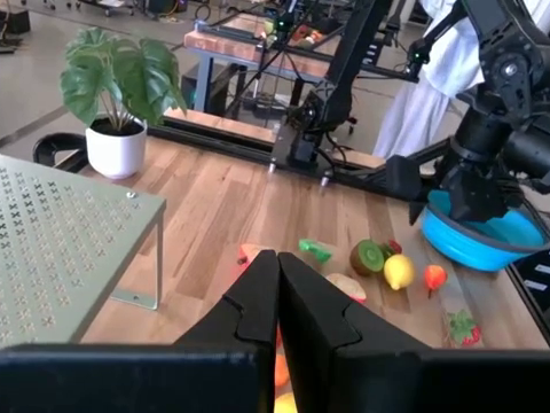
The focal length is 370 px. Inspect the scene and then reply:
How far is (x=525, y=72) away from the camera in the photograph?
0.43 m

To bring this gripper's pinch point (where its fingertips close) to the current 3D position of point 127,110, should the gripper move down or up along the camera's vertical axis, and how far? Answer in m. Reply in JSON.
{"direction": "up", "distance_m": 0.150}

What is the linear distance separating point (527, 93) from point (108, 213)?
45.4 centimetres

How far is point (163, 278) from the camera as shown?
0.46m

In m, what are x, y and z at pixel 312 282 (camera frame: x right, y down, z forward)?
(0.008, 0.017, 0.084)

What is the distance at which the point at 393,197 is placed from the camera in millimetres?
773

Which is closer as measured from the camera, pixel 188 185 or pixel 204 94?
pixel 188 185

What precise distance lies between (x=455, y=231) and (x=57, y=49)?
4.77 meters

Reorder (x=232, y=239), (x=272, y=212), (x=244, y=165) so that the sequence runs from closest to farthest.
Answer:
1. (x=232, y=239)
2. (x=272, y=212)
3. (x=244, y=165)

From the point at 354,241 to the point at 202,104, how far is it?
5.030ft

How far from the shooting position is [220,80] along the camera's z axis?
2289 mm

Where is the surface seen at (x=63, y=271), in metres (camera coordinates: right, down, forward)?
(-0.145, 0.044, 0.241)

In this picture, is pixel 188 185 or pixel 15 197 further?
pixel 188 185

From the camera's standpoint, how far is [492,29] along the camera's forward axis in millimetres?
456

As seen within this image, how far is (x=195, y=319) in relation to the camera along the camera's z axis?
16.49 inches

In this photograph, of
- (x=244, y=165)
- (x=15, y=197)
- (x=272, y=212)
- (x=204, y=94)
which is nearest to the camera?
(x=15, y=197)

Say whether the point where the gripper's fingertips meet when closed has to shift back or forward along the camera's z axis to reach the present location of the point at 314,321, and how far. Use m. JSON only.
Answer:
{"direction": "back", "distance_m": 0.041}

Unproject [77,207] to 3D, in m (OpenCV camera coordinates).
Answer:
(-0.168, 0.000, 0.300)

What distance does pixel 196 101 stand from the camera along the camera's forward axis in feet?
6.34

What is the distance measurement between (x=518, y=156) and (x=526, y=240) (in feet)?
0.81

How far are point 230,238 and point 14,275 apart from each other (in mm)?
342

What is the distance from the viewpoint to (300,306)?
0.08m

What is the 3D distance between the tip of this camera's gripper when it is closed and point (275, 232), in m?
0.48

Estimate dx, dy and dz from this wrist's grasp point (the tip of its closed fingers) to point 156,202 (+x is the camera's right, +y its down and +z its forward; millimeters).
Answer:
(-109, -24, 221)

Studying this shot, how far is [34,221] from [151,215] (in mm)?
91

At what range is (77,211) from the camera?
29.5cm

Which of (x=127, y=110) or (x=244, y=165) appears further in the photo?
(x=244, y=165)
